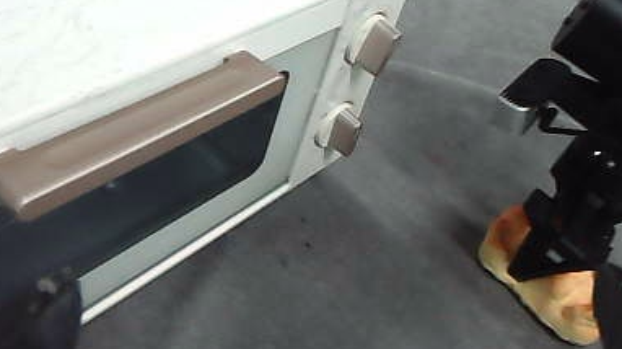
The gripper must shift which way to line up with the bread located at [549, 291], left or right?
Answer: right
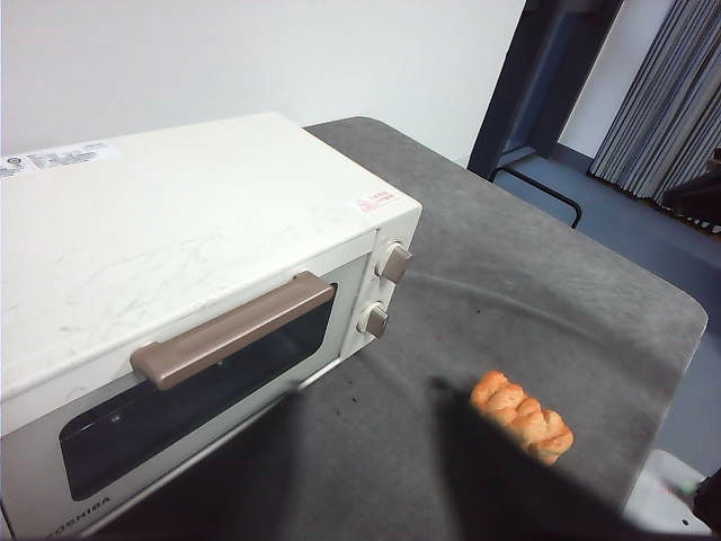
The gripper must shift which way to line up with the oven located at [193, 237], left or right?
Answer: left
